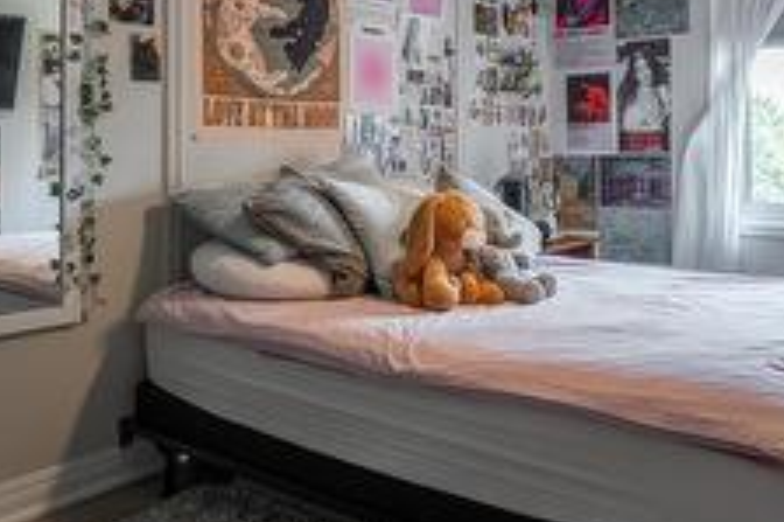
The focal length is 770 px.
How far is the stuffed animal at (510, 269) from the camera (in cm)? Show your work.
Endpoints: (480, 246), (545, 300)
True size ≈ 28.3 cm
Apparent size = √((545 - 480)² + (300 - 246)²) = 85 px
Depth = focal length × true size / apparent size = 770 × 28.3 / 85 = 256.4 cm
